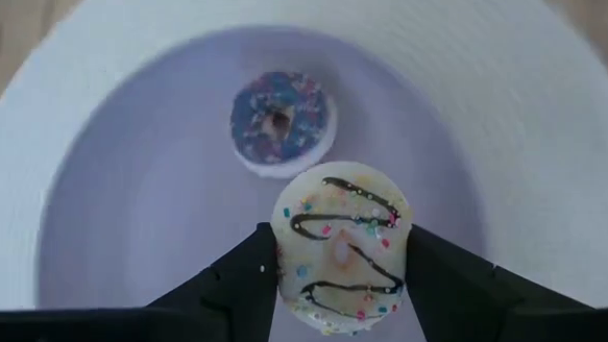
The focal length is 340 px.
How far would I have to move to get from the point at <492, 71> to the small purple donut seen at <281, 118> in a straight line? About 9.5 centimeters.
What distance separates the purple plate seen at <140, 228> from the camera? About 16.8 centimeters.
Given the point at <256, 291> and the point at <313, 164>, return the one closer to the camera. The point at <256, 291>.
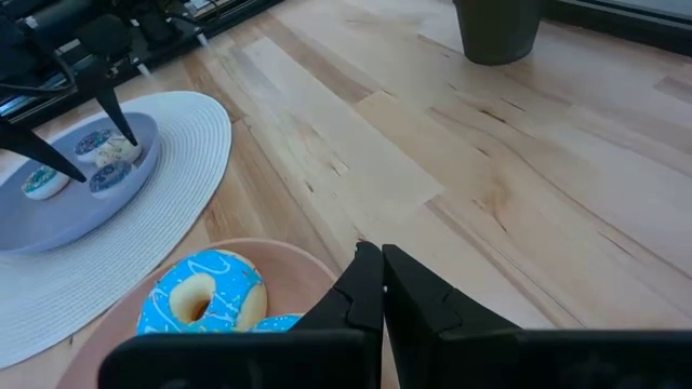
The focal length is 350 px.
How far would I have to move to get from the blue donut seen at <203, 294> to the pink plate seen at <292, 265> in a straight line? About 5.6 centimeters.
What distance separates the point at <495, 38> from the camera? About 31.3 centimeters.
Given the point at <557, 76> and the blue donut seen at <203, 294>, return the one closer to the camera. The blue donut seen at <203, 294>.
